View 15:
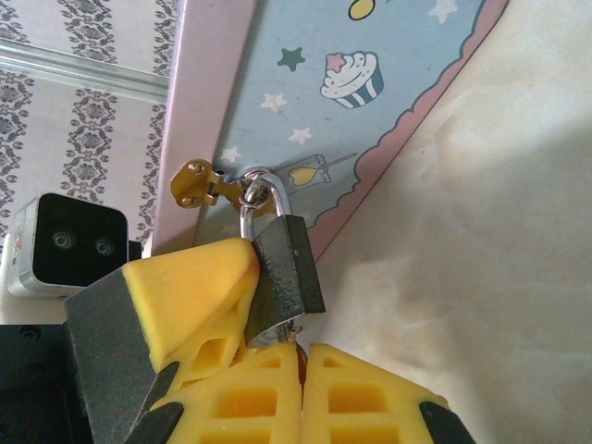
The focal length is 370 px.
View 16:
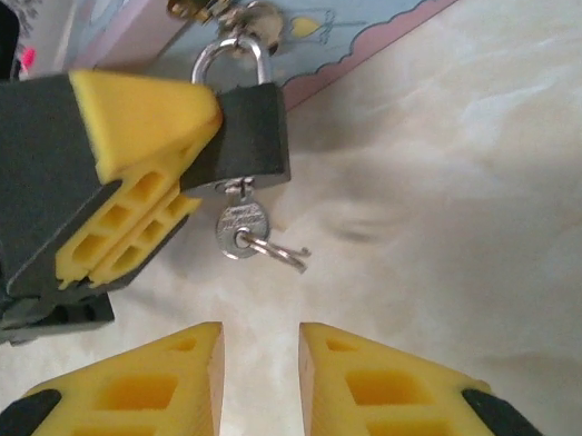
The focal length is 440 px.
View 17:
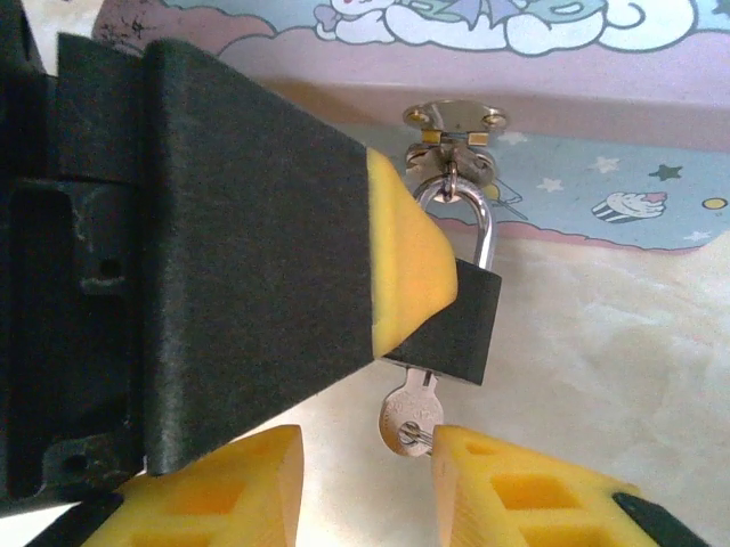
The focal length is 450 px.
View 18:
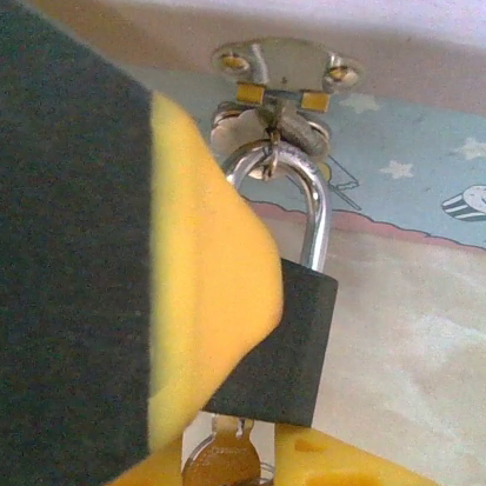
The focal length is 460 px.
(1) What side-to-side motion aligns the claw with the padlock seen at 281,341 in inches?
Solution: 0.4 inches to the right
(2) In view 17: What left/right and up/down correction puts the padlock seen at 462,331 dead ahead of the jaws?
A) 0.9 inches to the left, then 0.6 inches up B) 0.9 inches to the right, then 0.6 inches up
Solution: B
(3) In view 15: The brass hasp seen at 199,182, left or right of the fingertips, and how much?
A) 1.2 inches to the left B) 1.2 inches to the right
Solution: A
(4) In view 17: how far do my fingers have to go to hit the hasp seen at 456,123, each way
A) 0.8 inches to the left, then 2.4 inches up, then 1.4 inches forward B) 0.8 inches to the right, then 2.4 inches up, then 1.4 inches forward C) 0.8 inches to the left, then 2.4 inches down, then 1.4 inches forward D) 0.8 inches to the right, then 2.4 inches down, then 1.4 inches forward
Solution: B
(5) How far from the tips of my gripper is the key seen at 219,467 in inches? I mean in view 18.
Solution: 0.6 inches
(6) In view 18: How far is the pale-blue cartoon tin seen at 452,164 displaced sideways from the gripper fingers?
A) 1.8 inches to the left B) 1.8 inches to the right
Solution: B
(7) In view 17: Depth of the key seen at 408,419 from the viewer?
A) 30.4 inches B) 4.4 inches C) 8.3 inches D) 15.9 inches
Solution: B
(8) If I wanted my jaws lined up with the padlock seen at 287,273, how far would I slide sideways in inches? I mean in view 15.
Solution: 0.1 inches to the left
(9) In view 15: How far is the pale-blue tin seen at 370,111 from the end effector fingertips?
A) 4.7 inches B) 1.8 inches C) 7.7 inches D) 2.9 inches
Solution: D
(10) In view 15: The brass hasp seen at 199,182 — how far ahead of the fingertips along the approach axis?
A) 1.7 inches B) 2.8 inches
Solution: A
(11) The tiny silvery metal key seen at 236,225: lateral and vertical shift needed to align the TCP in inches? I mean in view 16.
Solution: 0.3 inches to the left, then 0.4 inches up
